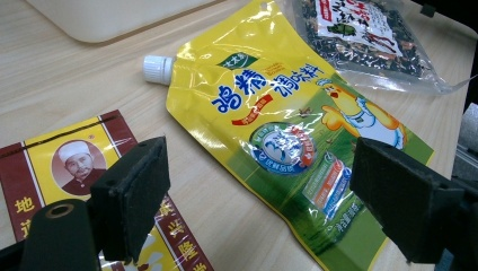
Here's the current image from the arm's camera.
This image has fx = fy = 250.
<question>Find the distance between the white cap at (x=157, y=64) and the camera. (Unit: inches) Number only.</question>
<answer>7.0</answer>
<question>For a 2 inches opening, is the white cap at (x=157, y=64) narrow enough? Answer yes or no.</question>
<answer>Yes</answer>
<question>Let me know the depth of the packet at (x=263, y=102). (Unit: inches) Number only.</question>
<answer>6.9</answer>
